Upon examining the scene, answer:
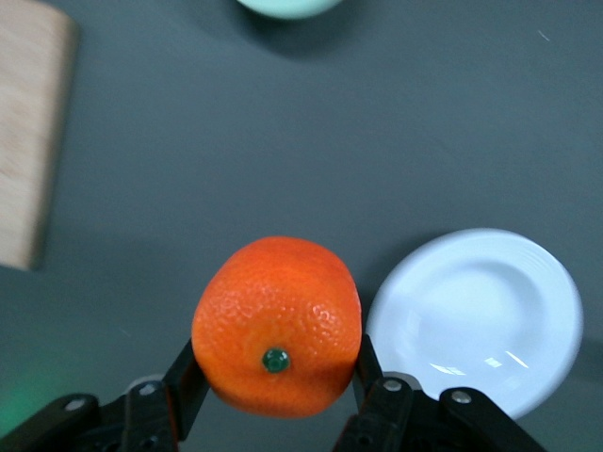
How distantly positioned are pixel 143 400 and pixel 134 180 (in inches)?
11.20

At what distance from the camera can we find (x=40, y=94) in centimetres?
31.8

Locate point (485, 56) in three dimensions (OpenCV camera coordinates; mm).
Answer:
(173, -165, 346)

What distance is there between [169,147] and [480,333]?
37.7cm

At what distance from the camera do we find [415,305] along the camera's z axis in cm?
37.6

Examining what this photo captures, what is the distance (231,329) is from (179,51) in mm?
300

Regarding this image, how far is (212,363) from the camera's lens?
122mm

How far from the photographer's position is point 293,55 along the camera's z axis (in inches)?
13.10

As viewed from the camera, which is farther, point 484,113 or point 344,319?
point 484,113

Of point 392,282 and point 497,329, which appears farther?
point 497,329

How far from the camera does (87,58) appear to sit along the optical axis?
32.5cm

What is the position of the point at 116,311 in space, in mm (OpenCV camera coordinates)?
(-193, 83, 372)

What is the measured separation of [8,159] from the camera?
0.327 metres

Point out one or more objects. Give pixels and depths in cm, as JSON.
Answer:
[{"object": "orange", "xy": [277, 325], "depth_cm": 11.6}, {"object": "plate", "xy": [476, 315], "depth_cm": 39.1}]

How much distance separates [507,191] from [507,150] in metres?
0.042

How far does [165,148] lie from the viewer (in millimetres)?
344

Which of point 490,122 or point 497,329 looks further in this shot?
point 497,329

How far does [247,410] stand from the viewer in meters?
0.125
